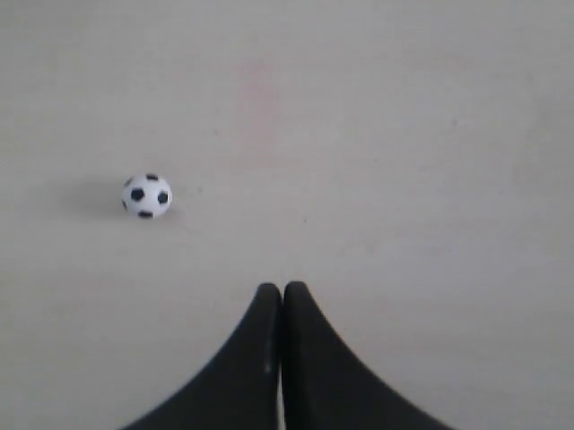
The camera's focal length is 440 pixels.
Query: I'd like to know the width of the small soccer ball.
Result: 3 cm
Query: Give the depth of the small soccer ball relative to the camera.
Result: 32 cm
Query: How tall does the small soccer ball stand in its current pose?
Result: 4 cm
